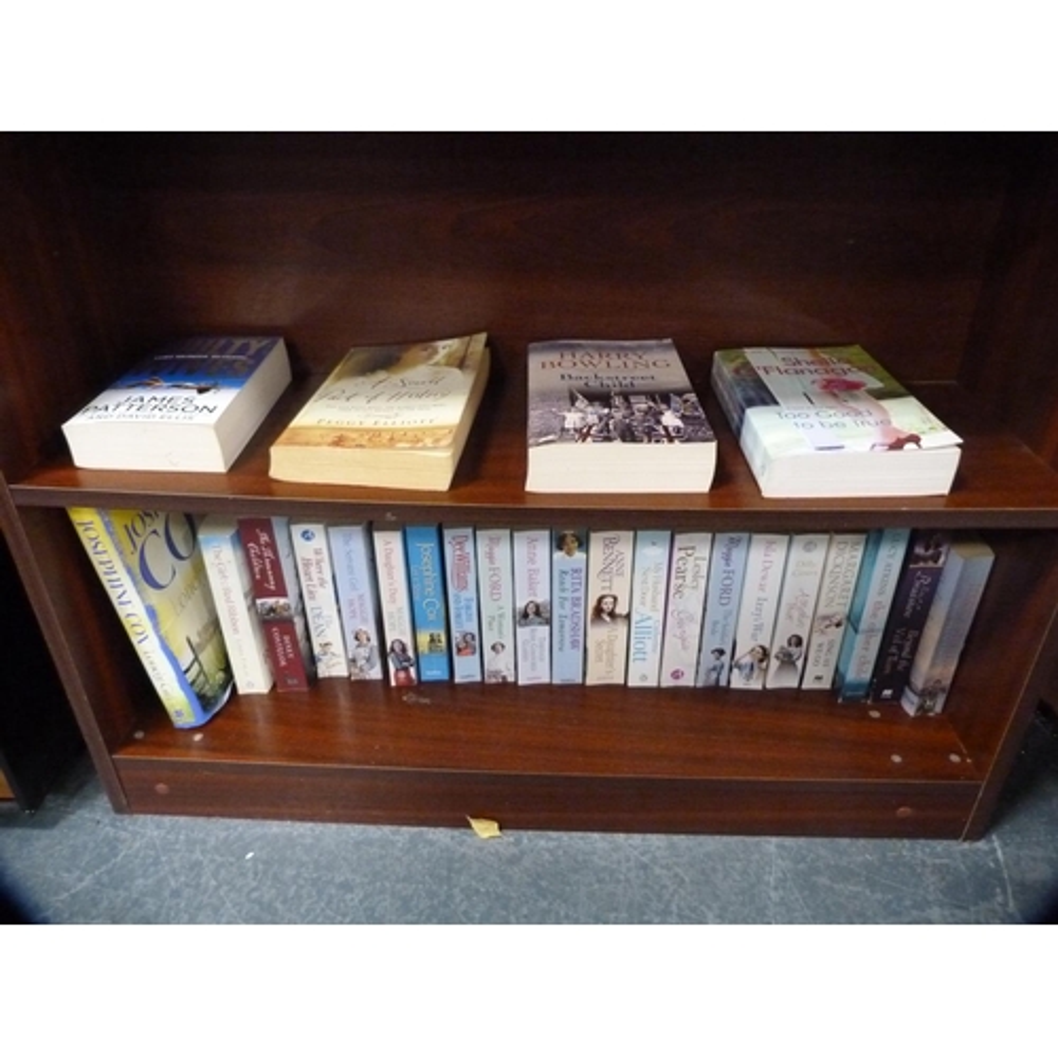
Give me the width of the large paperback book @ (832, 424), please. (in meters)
0.119
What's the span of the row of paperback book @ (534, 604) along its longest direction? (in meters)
0.742
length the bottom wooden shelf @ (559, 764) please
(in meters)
0.751
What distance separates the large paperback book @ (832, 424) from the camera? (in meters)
0.840
